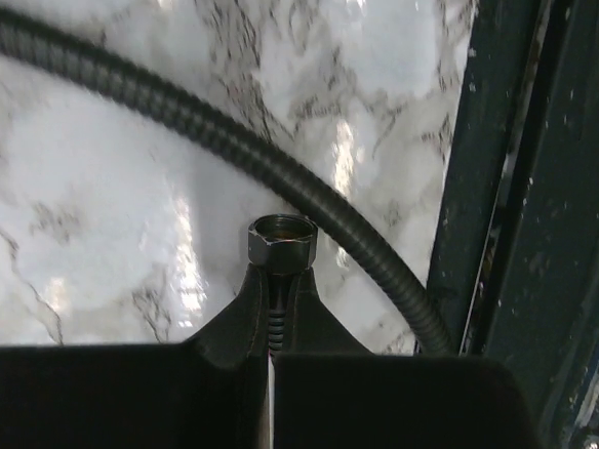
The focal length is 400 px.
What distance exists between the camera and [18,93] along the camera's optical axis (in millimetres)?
124

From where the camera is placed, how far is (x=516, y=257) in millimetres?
170

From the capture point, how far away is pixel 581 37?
0.14m

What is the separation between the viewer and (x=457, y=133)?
151 mm

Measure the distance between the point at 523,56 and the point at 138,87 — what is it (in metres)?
0.14

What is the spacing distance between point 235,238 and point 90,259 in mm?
53

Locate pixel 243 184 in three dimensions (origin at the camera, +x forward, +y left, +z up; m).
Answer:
(0.143, 0.020, 0.014)

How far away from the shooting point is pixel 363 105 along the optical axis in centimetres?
13.9

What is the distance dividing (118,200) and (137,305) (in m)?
0.04

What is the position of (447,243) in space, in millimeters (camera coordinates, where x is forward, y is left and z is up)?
(168, -62, -8)

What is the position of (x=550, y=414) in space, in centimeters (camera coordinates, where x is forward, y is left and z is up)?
(20.5, -13.0, -9.9)

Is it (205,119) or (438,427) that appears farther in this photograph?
(205,119)

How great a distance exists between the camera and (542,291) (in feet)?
0.58

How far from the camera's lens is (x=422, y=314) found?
0.16 m

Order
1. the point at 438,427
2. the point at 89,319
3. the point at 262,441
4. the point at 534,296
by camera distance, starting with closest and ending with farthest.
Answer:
the point at 438,427, the point at 262,441, the point at 89,319, the point at 534,296

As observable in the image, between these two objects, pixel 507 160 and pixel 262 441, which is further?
pixel 507 160

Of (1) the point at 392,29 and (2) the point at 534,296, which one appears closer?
(1) the point at 392,29

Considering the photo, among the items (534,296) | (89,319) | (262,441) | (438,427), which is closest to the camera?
(438,427)

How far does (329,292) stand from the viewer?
0.16 meters

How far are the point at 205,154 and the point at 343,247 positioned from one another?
0.06 m

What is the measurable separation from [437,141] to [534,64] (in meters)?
0.05

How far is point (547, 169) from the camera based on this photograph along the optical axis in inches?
6.23

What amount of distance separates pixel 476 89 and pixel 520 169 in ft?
0.13
